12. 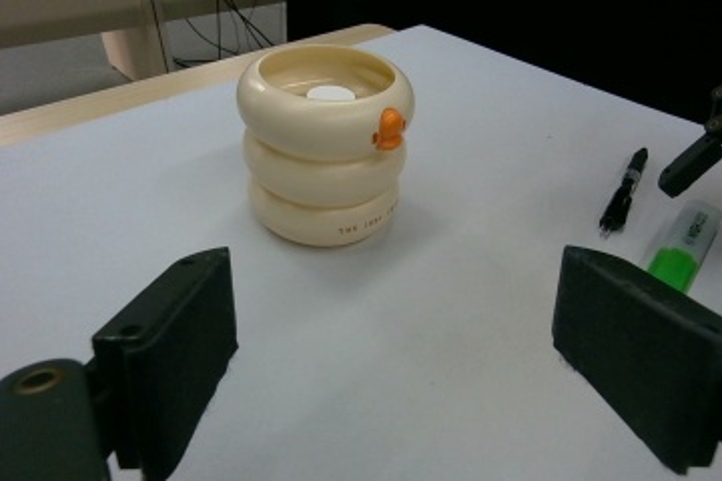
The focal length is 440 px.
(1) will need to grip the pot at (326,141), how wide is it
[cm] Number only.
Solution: 9.2
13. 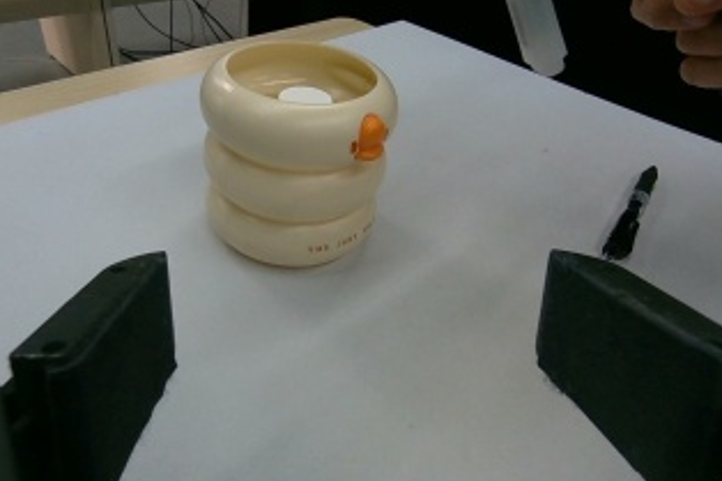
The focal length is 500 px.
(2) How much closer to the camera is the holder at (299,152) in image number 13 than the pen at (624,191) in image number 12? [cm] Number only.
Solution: 10.9
